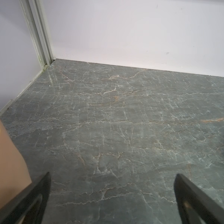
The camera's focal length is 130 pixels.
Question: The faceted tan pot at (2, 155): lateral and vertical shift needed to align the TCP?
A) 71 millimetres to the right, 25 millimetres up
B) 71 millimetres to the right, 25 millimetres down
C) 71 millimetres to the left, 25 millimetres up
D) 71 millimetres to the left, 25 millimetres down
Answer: C

